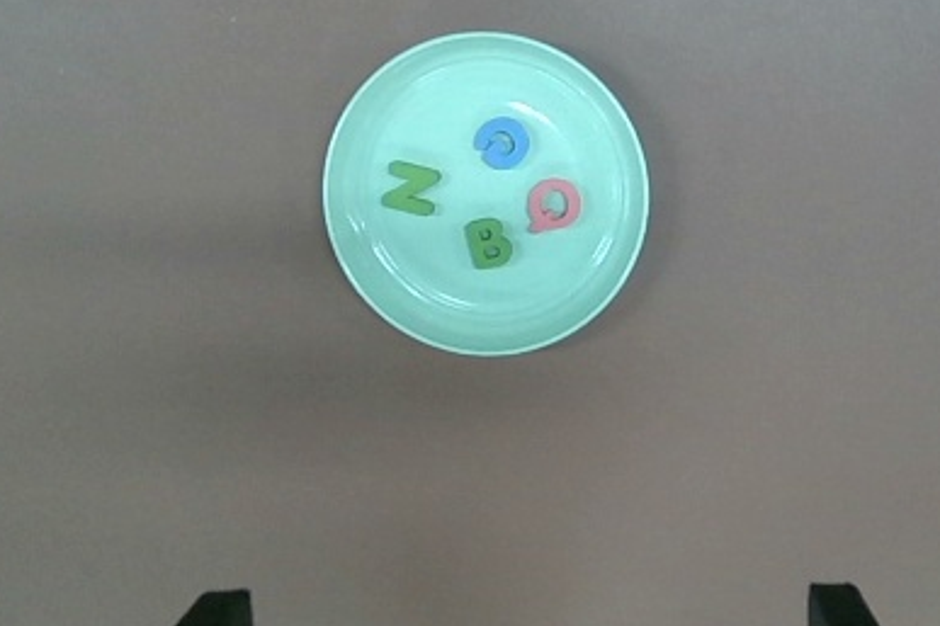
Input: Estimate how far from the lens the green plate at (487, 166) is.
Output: 590 millimeters
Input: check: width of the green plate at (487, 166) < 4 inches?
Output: No
